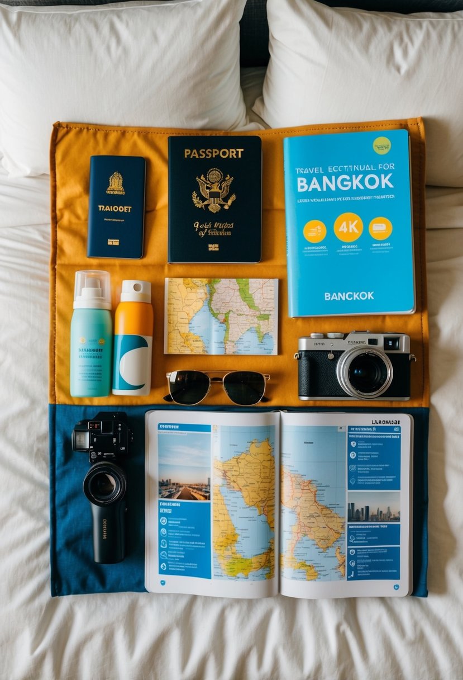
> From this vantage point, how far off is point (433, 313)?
About 622 millimeters.
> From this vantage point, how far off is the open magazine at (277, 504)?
About 606 millimeters.
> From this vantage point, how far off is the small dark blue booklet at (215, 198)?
About 615 millimeters.
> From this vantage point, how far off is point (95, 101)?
About 600 millimeters.
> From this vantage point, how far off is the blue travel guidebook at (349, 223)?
About 603 millimeters.
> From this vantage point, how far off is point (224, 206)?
About 615 millimeters.
